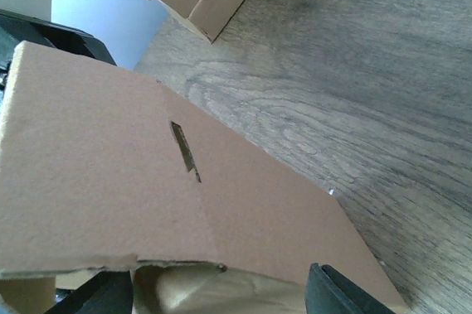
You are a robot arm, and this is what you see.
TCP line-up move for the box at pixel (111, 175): Left by 2.8 centimeters, then up by 3.4 centimeters.
